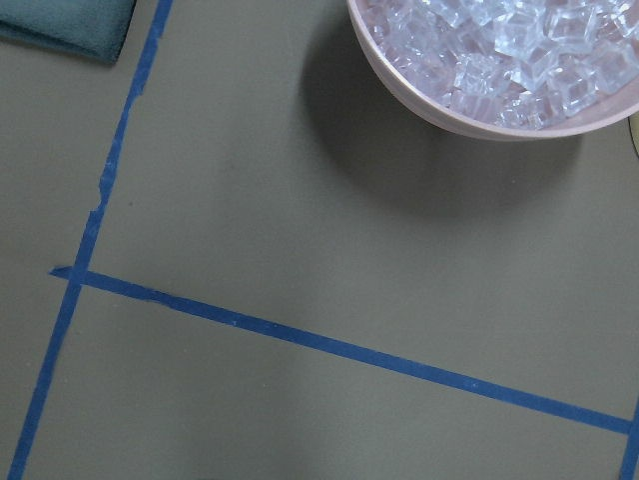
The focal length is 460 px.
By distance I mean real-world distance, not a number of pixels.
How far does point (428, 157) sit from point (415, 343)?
13.1 centimetres

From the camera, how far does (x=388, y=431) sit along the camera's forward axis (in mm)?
316

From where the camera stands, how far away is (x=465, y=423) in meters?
0.32

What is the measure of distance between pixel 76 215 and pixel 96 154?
0.146ft

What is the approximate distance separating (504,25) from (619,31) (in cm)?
6.9

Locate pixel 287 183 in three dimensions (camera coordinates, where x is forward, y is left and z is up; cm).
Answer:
(32.4, 2.4, 3.9)

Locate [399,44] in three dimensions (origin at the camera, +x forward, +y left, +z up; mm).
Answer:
(273, -47, 115)

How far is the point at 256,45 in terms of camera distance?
0.33 m

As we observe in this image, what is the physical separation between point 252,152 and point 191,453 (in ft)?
0.69

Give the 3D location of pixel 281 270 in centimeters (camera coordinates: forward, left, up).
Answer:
(32.0, 2.8, -2.2)

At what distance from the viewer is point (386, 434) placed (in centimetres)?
31.6

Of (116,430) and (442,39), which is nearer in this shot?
(442,39)

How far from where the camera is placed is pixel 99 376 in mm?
314

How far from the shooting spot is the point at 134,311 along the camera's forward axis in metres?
0.32

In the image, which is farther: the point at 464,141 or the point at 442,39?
the point at 464,141

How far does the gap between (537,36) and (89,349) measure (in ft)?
1.15

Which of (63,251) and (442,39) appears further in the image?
(63,251)

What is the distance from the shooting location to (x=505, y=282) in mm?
323

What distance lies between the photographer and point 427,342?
1.049 feet

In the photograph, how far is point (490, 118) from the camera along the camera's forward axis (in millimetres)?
268

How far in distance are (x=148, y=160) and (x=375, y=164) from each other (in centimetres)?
15.9
